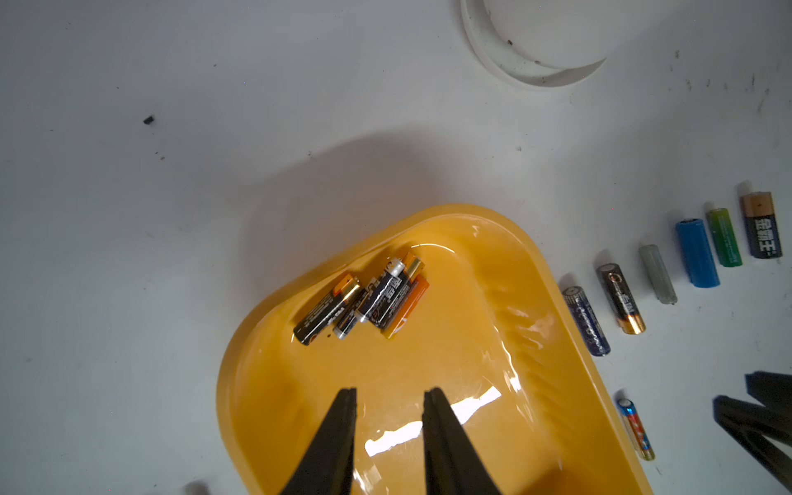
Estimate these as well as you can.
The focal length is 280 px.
**Project the fingertip-to-storage box at (429, 355) vector onto the approach axis: how long is it?**
About 0.08 metres.

**how far sideways is the clustered batteries at (378, 300) from the tool tip**
Approximately 0.01 metres left.

**Tell me whether the storage box at (429, 355) is left or right of the end effector.**
Right for the storage box at (429, 355).

**For this image, determine the depth of the clustered batteries at (378, 300).**
The clustered batteries at (378, 300) sit about 0.17 metres away.

